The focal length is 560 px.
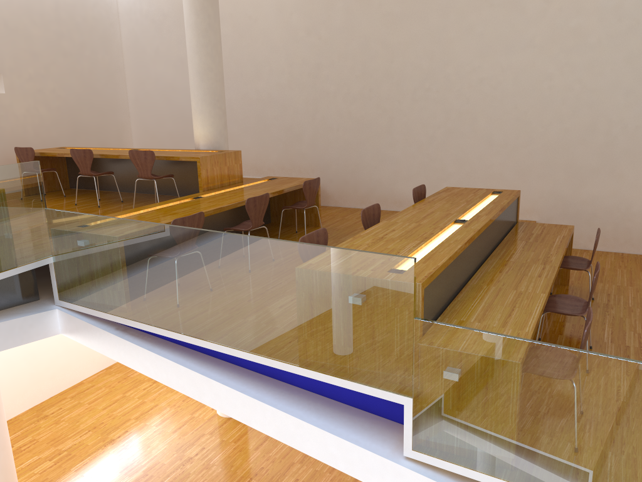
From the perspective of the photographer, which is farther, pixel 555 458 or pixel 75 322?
pixel 75 322

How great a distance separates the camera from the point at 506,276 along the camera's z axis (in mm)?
3961

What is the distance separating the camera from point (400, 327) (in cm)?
290

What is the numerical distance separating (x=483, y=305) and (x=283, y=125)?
560cm

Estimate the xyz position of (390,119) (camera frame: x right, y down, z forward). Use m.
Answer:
(0.95, -1.65, 7.55)

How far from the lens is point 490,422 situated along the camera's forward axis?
108 inches

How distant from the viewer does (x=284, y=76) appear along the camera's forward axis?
26.8 ft

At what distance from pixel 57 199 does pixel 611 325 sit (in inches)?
259

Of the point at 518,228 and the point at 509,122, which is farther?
the point at 509,122

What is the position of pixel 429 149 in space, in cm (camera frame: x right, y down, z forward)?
(145, -121, 740)

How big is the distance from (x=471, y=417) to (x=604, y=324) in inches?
94.3

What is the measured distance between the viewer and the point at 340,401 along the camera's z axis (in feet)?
11.7

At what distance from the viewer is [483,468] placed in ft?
9.24

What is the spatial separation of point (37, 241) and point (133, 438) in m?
4.33

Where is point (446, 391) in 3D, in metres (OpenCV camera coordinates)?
(0.64, 0.76, 2.83)

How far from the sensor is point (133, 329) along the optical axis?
432 cm

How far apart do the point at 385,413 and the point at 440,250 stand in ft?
3.49

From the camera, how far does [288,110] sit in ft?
27.1

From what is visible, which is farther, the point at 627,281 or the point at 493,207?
the point at 627,281

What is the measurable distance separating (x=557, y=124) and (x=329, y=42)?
3212mm

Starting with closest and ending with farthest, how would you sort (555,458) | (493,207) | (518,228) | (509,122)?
(555,458), (493,207), (518,228), (509,122)

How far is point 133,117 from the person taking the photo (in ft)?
32.0

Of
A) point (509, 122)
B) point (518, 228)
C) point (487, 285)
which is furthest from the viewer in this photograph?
point (509, 122)
